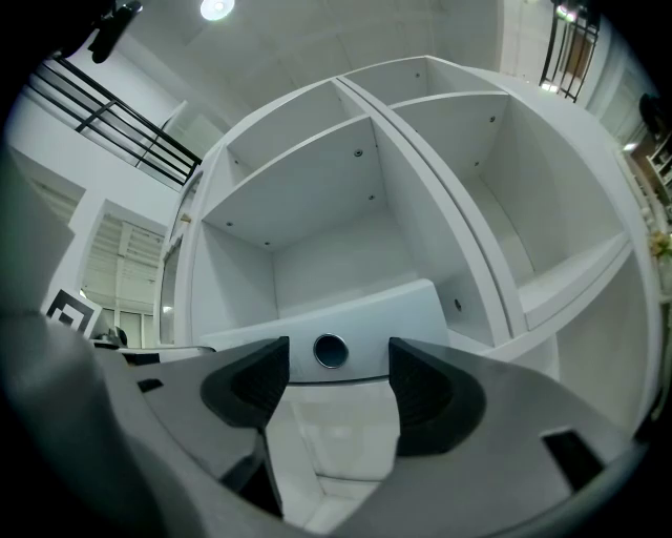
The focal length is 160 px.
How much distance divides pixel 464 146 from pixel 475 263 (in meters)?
0.326

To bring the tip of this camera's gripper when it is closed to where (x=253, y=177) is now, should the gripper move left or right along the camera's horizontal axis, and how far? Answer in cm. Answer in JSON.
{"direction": "left", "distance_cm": 14.4}

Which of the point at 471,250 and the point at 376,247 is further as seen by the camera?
the point at 376,247

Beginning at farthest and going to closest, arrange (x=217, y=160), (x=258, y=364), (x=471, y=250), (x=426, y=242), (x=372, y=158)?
1. (x=217, y=160)
2. (x=372, y=158)
3. (x=426, y=242)
4. (x=471, y=250)
5. (x=258, y=364)

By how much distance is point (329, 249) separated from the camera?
42.9 centimetres

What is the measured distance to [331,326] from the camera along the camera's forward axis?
0.386ft

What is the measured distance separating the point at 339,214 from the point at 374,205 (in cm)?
9.3

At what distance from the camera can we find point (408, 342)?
3.07 inches

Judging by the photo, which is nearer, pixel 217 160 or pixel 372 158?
pixel 372 158

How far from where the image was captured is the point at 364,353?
0.359 ft

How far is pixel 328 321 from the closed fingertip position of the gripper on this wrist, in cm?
1.5

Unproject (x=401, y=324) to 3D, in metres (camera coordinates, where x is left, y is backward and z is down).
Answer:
(-0.041, -0.096, 0.039)

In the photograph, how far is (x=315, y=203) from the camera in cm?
34.2

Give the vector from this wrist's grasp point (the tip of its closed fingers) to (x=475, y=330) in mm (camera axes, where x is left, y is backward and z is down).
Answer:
(-129, -3, 6)

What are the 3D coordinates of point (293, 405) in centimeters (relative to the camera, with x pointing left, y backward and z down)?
(12.6, -34.7, 39.1)

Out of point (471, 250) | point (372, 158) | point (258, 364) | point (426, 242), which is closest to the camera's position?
point (258, 364)

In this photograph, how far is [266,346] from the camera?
75mm

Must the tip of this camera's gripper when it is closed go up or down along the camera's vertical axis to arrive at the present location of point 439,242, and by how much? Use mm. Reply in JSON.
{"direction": "up", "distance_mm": 76}

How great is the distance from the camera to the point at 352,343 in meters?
0.119

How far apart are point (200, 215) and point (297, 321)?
355 mm

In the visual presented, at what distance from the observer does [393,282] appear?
349 mm

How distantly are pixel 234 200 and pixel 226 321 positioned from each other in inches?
9.75

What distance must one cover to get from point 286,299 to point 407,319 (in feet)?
1.319

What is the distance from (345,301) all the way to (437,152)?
38.7 cm

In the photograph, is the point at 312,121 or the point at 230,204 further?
the point at 312,121

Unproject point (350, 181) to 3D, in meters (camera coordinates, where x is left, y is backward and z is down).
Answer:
(-0.023, -0.302, -0.170)

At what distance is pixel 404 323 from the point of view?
96mm
